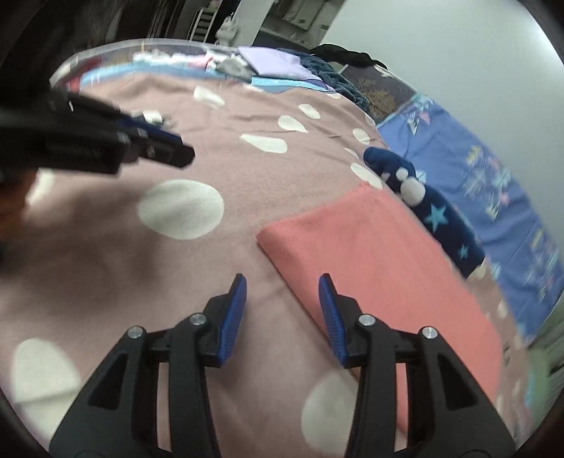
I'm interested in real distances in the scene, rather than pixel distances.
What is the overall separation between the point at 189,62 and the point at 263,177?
0.423 m

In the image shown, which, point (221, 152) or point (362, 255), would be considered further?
point (221, 152)

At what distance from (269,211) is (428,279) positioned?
0.714ft

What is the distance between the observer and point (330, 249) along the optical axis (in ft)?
0.575

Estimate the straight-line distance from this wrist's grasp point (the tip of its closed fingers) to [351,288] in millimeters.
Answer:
66

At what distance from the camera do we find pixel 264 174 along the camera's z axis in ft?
0.775

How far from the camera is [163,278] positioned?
11.8cm

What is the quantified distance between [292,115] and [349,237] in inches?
15.37

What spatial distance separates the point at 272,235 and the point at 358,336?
0.100 metres

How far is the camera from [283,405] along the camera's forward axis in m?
0.092

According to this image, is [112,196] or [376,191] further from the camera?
[376,191]

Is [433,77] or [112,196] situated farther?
[433,77]

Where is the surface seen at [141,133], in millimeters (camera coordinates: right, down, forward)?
(-80, -51, 97)

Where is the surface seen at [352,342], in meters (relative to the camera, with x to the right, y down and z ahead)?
(0.026, 0.045, 0.069)

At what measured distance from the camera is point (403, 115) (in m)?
0.887

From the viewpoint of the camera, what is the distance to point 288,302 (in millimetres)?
143

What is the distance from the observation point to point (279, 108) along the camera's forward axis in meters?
0.471

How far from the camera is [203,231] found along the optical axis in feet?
0.503

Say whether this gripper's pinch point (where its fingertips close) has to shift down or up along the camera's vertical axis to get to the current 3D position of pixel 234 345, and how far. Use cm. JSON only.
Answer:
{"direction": "down", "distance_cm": 3.4}

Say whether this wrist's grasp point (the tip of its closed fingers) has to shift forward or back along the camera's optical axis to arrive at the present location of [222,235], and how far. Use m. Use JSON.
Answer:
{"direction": "forward", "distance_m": 0.029}

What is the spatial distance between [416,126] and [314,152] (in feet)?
2.990

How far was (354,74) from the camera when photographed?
40.76 inches

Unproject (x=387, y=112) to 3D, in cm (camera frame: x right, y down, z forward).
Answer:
(55.2, -58.3, 93.8)

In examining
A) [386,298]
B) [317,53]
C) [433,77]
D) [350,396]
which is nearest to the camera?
[350,396]

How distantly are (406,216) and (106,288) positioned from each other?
1.191ft

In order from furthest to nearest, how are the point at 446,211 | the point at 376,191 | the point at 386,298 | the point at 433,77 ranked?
the point at 433,77, the point at 446,211, the point at 376,191, the point at 386,298

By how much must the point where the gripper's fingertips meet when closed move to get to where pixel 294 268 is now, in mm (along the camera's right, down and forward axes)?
(7, -4, 22)
